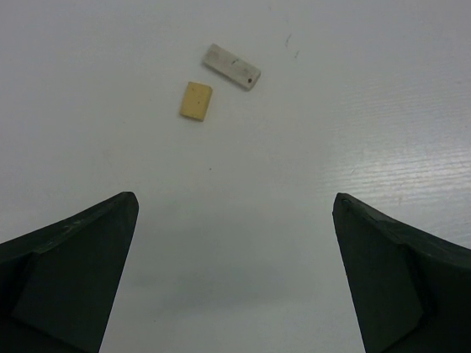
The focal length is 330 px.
**How far forward along the tool axis does the small beige rectangular block at column 196, row 100 sit relative to the gripper's fingertips? A rough figure will do.**
Approx. 155mm.

**Where's the small beige rectangular block at column 196, row 100 relative to the claw, left or right?**
Confirmed: left.

